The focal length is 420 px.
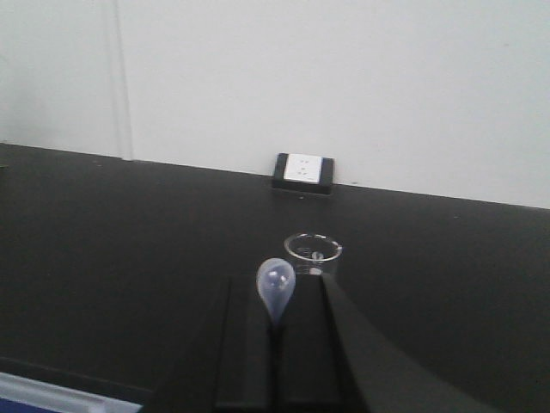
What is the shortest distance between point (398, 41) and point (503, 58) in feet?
0.74

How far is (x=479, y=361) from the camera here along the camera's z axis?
518mm

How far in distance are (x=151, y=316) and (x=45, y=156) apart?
2.676 feet

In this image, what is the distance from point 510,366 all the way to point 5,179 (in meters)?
1.07

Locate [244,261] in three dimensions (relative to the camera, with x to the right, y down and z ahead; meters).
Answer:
(-0.051, 0.114, 0.706)

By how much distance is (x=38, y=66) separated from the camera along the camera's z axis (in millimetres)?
1152

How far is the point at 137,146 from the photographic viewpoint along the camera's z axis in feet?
3.87

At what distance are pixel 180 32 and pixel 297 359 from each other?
1074 millimetres

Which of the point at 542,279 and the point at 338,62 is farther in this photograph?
the point at 338,62

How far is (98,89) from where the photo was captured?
3.744 ft

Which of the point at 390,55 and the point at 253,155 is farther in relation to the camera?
the point at 253,155

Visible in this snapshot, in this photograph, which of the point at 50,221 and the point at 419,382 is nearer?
the point at 419,382

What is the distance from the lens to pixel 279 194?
1003 mm

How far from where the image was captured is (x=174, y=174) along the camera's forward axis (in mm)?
1096

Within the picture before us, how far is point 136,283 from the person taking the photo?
0.63 meters

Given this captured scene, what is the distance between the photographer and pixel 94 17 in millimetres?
1072

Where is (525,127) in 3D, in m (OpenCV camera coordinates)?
(0.568, -0.148, 0.968)
